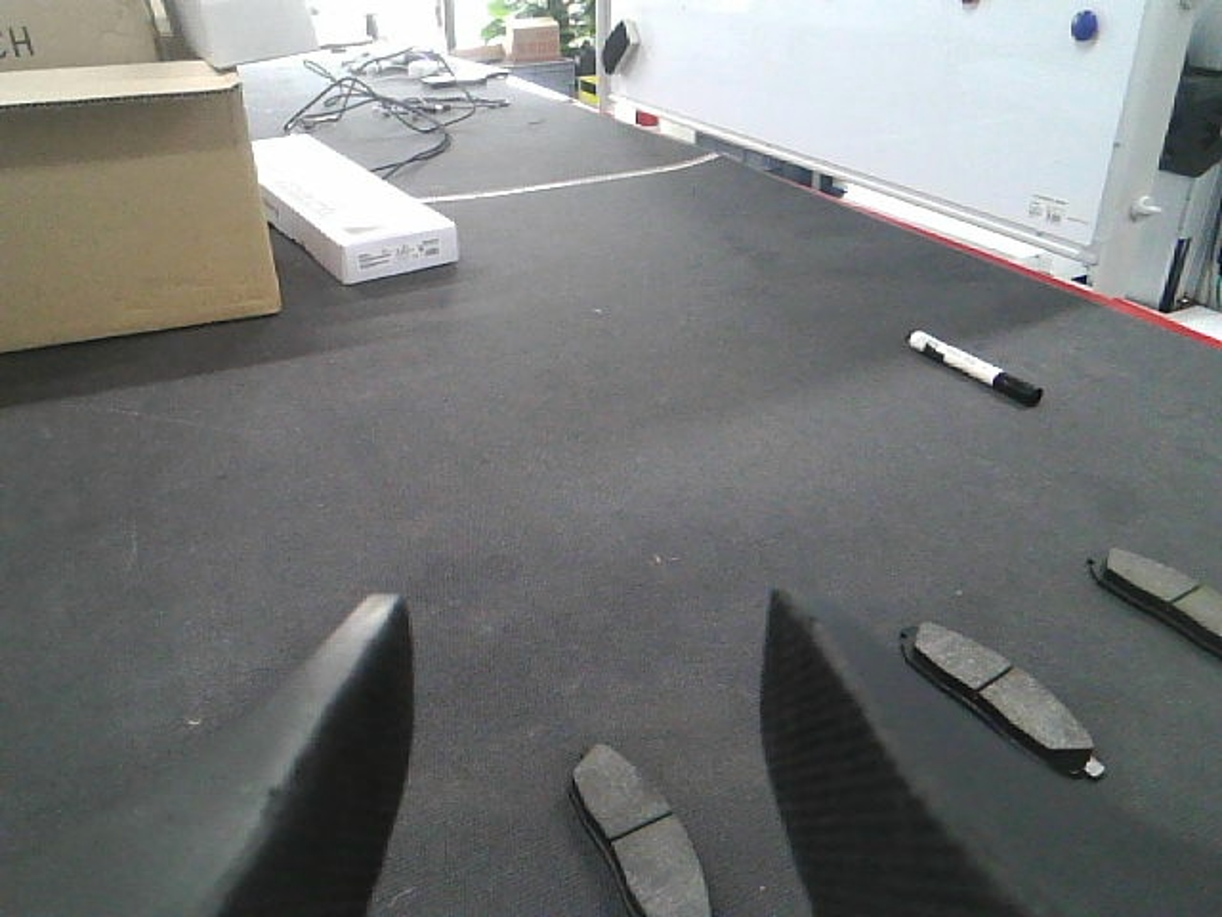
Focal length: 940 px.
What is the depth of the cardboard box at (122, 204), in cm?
87.3
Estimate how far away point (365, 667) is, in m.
0.096
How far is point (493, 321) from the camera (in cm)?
94.9
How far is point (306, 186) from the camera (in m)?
1.210
